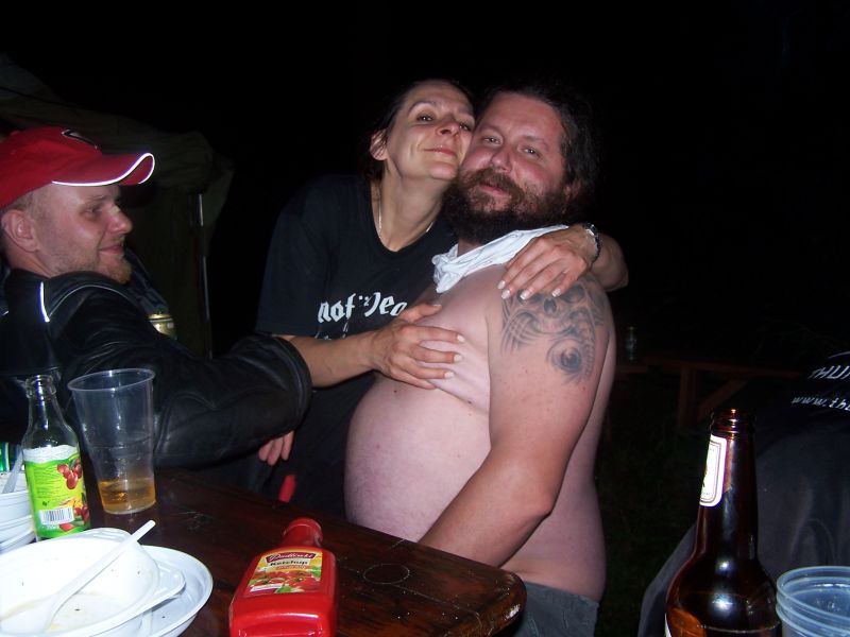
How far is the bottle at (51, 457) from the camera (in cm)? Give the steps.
Opposite edges: (37, 374), (64, 536)
True size ~ 17.6 cm
Apparent size = sqrt((64 - 37)**2 + (536 - 374)**2) = 164 px
Focal length ~ 930 px
Distance = focal length * true size / apparent size = 930 * 17.6 / 164 = 99.8 cm
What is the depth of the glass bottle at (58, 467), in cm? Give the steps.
Opposite edges: (37, 374), (64, 535)
True size ~ 17.6 cm
Apparent size = sqrt((64 - 37)**2 + (535 - 374)**2) = 163 px
Distance = focal length * true size / apparent size = 930 * 17.6 / 163 = 100.4 cm
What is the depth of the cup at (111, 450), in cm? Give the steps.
Opposite edges: (110, 370), (113, 515)
True size ~ 16.8 cm
Apparent size = sqrt((113 - 110)**2 + (515 - 370)**2) = 145 px
Distance = focal length * true size / apparent size = 930 * 16.8 / 145 = 107.8 cm
